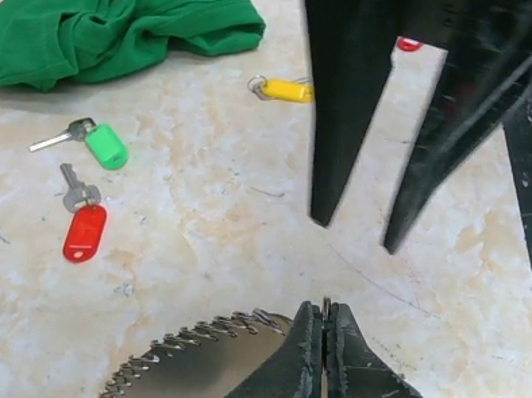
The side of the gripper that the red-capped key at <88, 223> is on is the left.
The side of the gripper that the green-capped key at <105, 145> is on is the left.
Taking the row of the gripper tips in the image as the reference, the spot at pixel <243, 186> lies above it.
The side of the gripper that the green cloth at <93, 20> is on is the left.
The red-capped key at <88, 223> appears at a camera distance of 36.3 centimetres.
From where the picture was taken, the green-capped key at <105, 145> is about 40.4 centimetres away.
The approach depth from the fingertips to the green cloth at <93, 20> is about 33.4 centimetres.
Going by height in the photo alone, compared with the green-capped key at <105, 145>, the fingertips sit lower.
